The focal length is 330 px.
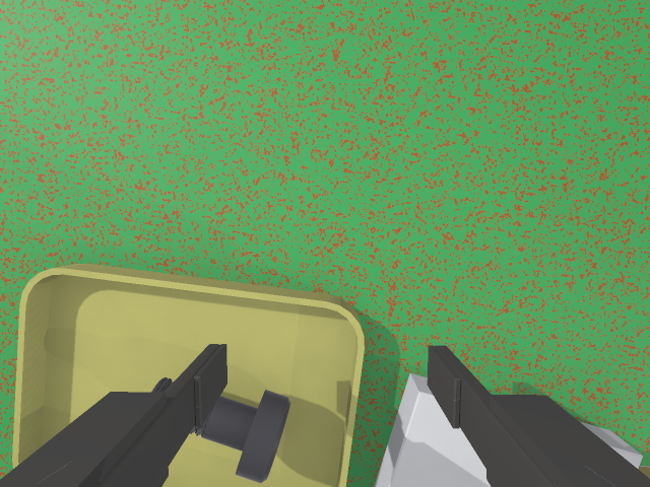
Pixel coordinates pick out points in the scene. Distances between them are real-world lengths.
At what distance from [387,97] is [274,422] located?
16.8 centimetres

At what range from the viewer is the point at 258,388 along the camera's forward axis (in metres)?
0.181

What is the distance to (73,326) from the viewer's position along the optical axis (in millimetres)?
181

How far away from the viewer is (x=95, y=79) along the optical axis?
0.174 meters

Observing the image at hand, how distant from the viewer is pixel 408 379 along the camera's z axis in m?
0.179

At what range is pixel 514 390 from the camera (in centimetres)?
17.9

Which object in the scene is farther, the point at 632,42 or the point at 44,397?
the point at 44,397

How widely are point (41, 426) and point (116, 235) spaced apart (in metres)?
0.117

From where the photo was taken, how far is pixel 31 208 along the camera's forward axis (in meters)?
0.180

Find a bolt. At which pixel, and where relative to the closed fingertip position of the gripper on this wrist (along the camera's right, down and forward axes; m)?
(237,425), offset (-0.042, 0.036, 0.019)

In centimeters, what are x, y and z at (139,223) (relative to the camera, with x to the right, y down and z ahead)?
(-10.1, -1.1, 17.9)

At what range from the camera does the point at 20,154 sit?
0.584ft

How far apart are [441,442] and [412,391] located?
0.086ft

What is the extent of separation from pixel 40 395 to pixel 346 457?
0.562ft

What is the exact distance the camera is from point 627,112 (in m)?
0.167

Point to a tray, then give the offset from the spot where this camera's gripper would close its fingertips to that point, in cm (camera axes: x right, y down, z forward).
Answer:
(164, 336), offset (-8.9, 0.1, 4.5)

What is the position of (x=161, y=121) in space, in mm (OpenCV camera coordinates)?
(-86, -65, 174)
